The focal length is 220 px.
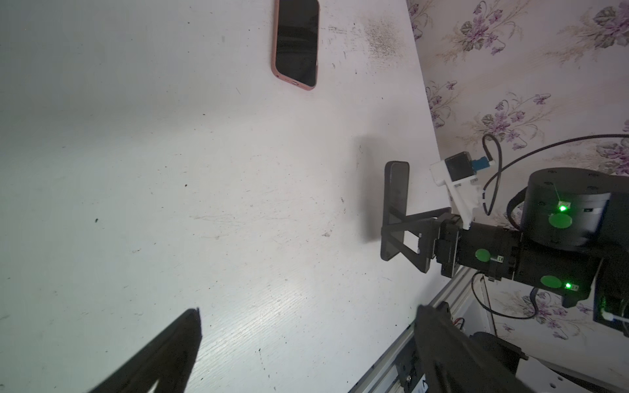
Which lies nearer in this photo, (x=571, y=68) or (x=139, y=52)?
(x=139, y=52)

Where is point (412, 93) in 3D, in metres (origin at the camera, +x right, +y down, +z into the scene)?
(0.243, -0.221, 0.522)

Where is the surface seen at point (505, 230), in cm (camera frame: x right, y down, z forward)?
(24.0, 4.2, 27.0)

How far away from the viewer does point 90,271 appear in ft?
0.658

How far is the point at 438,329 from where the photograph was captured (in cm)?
8.0

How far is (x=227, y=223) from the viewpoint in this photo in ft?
0.884

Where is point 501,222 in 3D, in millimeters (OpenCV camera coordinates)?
(505, 72, 582)

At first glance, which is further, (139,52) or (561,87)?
(561,87)

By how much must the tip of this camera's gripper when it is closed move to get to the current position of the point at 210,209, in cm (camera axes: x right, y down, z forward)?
(-11.6, -3.4, 16.6)

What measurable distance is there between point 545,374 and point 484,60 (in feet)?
1.902

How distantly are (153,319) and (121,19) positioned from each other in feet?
0.953

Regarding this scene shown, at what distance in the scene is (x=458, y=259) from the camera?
0.292 m

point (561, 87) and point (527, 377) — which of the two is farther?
point (561, 87)

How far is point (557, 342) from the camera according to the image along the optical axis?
21.84 inches

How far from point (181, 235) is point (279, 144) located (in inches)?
6.47

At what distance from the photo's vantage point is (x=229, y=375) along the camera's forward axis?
0.257 metres

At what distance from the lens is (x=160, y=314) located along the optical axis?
8.89 inches

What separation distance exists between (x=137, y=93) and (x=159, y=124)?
0.034 metres

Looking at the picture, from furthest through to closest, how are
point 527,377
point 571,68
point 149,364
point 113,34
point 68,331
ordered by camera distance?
point 571,68 → point 527,377 → point 113,34 → point 68,331 → point 149,364

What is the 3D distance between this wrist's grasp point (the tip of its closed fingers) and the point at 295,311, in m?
0.240

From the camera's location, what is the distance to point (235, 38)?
29.5cm

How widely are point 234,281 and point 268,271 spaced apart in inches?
1.72

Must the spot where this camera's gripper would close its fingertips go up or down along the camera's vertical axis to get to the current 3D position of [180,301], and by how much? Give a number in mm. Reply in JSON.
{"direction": "down", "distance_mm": 56}

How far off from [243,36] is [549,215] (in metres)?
0.404

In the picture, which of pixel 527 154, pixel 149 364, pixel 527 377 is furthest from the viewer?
pixel 527 154

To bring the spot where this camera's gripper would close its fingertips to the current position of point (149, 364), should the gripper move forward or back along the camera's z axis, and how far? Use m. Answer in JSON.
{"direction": "back", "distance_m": 0.027}

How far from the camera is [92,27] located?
216mm
